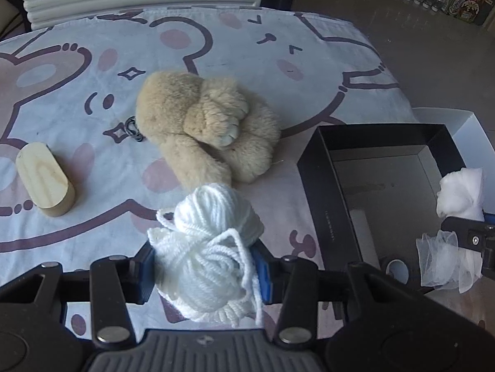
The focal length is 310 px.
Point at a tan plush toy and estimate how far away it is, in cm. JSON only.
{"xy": [205, 128], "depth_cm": 28.1}
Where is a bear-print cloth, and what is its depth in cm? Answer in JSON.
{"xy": [40, 85], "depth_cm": 38.7}
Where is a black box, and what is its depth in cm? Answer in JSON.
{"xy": [324, 197], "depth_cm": 27.5}
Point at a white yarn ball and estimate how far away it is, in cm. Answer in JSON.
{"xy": [210, 243], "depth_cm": 12.5}
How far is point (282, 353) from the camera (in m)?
0.055
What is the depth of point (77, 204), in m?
0.302
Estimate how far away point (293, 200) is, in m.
0.314
